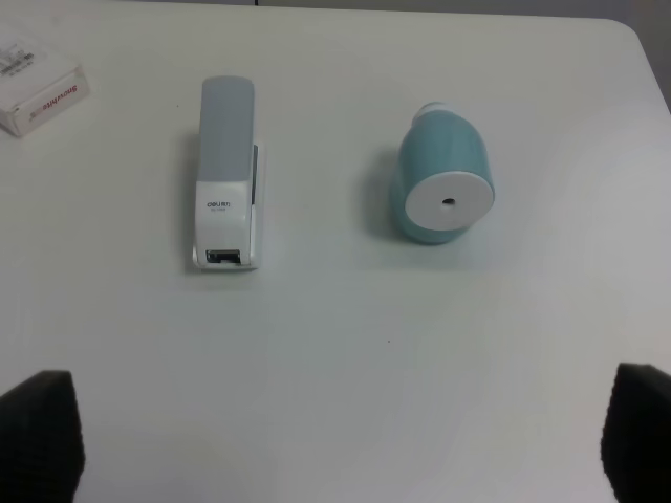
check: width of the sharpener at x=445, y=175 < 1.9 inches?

no

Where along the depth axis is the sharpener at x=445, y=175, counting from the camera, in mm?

Its depth is about 400 millimeters.

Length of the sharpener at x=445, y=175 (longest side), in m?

About 0.099 meters, I think.

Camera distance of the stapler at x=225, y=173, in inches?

16.9 inches, roughly.

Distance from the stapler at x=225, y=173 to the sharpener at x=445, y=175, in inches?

The distance is about 5.8 inches.

